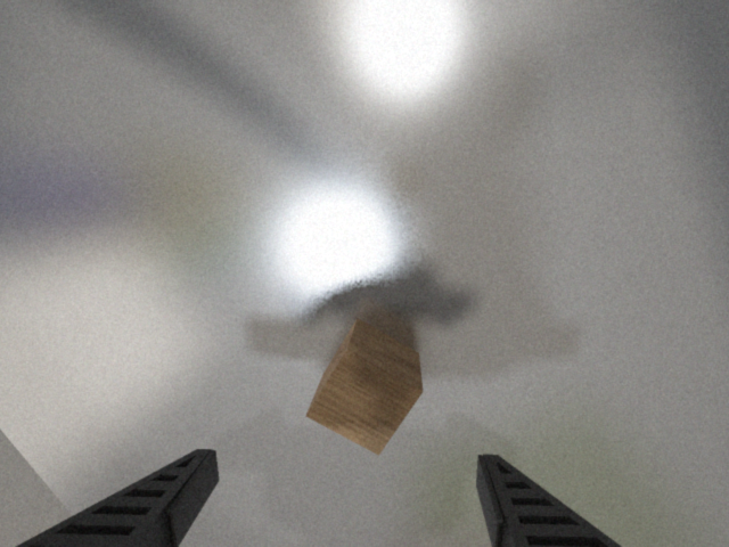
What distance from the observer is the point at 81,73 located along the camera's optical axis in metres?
0.178

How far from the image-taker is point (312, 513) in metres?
0.224

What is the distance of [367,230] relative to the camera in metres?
0.181

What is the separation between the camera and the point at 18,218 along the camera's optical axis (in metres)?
0.198

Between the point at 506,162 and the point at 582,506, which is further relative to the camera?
the point at 582,506

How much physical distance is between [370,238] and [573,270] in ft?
0.336

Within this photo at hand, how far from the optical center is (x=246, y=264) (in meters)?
0.192

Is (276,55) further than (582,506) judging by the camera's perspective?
No

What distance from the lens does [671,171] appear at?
160 millimetres

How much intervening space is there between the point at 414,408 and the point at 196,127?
0.180m

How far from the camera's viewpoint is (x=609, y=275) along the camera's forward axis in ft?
0.571

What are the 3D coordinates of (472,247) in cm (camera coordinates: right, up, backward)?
(5.4, 1.3, -17.8)

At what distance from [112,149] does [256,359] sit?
12.5cm

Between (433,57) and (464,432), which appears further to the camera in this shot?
(464,432)

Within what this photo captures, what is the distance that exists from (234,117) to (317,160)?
0.043 meters

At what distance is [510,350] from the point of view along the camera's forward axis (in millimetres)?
188

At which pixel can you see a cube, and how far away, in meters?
(368, 388), 0.159 meters

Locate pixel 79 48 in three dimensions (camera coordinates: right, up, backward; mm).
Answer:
(-128, 102, -176)
